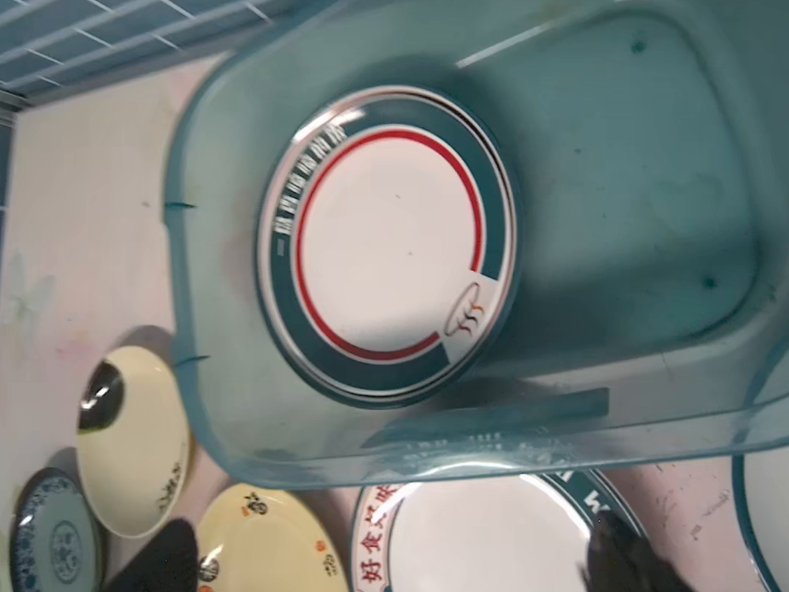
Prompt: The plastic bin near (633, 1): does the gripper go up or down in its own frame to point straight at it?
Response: up

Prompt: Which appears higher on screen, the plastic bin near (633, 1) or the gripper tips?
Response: the plastic bin near (633, 1)

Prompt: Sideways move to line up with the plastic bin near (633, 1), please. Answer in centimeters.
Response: 15 centimeters right

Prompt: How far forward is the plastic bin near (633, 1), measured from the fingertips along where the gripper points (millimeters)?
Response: 255 millimeters

